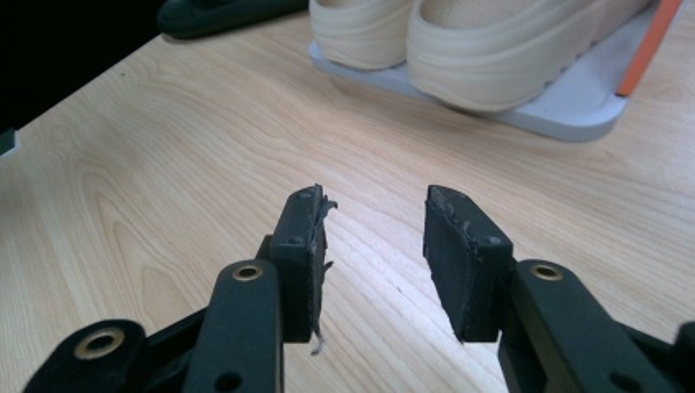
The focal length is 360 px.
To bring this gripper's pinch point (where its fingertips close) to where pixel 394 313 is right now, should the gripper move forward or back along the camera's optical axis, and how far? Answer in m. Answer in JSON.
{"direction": "forward", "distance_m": 0.061}

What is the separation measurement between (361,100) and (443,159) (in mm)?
89

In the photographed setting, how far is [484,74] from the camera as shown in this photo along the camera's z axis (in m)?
0.19

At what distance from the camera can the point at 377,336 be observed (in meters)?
0.17

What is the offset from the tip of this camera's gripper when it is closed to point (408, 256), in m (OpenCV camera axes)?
(0.024, 0.025, 0.076)

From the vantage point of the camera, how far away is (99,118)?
371 millimetres

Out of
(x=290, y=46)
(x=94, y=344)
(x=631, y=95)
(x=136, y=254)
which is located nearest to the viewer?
(x=94, y=344)

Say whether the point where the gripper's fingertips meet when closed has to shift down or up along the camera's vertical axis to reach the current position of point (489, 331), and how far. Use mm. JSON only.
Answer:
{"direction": "down", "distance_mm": 24}

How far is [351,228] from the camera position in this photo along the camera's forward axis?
209 millimetres

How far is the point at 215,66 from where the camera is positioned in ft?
1.22

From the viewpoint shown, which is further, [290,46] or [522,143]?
[290,46]

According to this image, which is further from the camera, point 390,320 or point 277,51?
point 277,51

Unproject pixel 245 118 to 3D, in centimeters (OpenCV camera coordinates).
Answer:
(-8.6, -6.6, 30.2)

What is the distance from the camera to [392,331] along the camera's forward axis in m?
0.17

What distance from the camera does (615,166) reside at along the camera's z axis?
187mm

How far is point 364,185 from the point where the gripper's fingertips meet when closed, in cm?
11.3

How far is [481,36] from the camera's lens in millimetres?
181

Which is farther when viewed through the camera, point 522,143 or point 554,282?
point 522,143

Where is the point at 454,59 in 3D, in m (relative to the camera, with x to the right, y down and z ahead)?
(0.058, -0.073, 0.191)

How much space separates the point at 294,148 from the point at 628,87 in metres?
0.21

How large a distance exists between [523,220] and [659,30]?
0.384 ft

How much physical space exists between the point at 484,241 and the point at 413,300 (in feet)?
0.36

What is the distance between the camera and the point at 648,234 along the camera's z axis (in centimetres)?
16.3

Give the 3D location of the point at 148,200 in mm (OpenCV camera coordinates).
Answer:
(-152, 3, 272)

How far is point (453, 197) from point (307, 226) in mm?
39

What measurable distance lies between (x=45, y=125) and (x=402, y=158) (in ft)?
1.35

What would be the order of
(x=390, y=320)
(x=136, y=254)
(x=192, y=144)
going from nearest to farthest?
1. (x=390, y=320)
2. (x=136, y=254)
3. (x=192, y=144)
